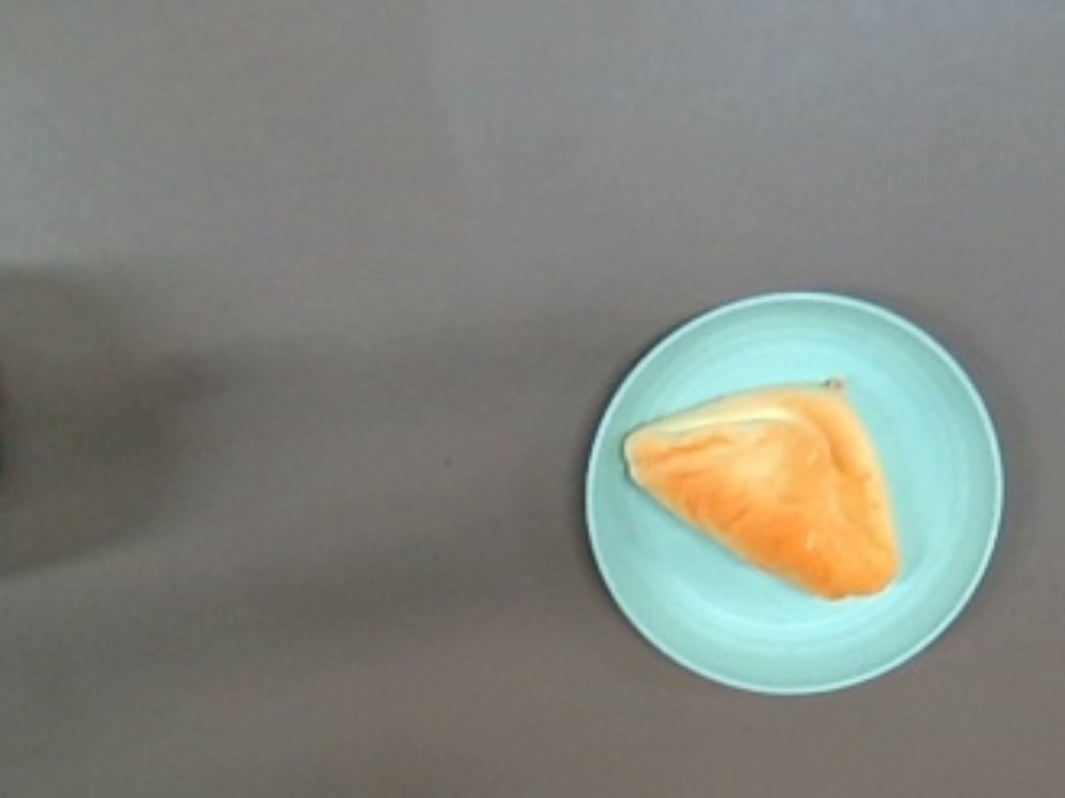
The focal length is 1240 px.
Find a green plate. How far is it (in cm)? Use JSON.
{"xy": [715, 612], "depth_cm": 61.4}
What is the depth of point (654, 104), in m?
0.58
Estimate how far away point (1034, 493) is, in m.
0.62
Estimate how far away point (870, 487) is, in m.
0.59
